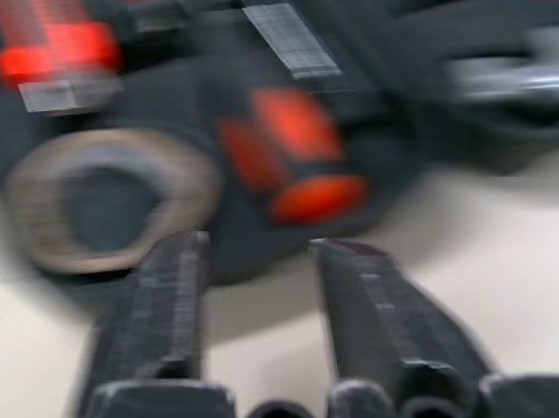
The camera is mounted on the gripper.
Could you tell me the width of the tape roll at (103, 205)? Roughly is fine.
It measures about 6 cm.

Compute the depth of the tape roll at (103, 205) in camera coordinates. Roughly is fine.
Maybe 16 cm.

